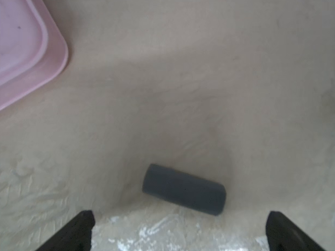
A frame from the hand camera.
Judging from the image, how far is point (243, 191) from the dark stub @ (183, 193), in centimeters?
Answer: approx. 4.4 cm
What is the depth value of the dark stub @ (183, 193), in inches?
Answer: approx. 4.7 in
